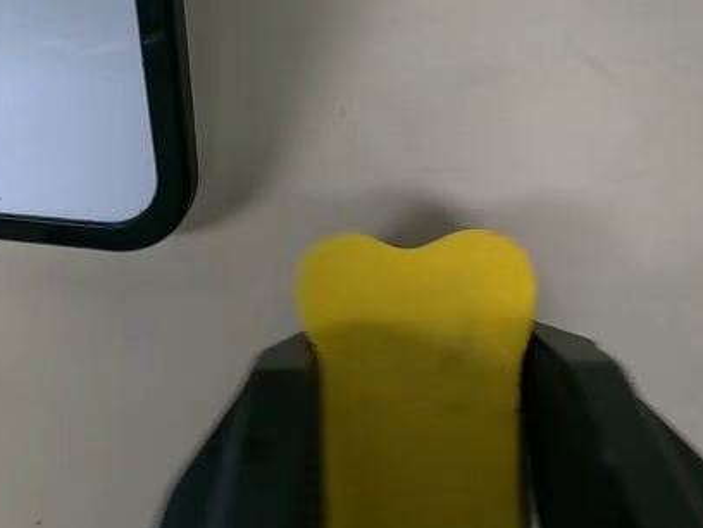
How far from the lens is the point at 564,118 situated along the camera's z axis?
0.102 m

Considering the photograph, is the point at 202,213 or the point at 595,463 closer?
the point at 595,463

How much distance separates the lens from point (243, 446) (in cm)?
7.0

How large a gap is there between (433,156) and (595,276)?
3.2 cm

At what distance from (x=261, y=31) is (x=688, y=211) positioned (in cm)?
7.0

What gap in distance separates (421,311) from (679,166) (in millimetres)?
48

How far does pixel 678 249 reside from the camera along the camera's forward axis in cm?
10.5

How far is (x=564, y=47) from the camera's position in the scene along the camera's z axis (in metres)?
0.100

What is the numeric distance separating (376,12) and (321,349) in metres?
0.049

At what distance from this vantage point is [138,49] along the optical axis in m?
0.092

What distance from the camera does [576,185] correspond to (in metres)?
0.105

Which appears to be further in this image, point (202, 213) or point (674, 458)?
point (202, 213)

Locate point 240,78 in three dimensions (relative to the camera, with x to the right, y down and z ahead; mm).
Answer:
(-16, -27, 101)

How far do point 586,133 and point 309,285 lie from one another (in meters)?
0.048

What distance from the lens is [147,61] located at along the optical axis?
93 mm

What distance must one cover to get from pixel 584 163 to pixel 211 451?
0.228ft

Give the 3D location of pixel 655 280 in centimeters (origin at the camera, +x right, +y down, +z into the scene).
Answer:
(4.8, 0.3, 10.6)

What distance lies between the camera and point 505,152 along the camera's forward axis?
104 mm

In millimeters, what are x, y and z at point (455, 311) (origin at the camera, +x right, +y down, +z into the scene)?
(14, 6, 88)

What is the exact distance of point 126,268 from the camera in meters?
0.107

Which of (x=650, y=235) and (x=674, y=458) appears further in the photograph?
(x=650, y=235)
